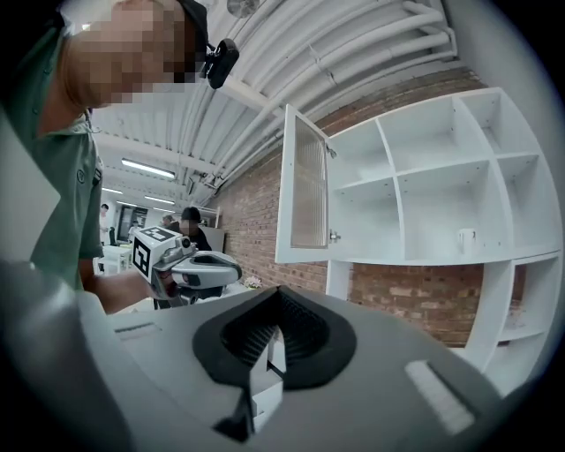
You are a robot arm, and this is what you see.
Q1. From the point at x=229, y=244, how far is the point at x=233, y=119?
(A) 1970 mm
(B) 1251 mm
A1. A

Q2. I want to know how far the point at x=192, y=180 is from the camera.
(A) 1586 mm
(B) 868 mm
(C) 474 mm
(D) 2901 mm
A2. D

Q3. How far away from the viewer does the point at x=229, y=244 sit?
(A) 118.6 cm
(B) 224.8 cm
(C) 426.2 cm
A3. B

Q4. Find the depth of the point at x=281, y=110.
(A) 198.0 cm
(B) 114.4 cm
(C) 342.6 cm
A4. B

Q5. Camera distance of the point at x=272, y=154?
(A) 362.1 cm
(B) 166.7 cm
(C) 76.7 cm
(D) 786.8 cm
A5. B

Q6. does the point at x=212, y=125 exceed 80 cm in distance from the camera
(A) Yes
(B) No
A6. A

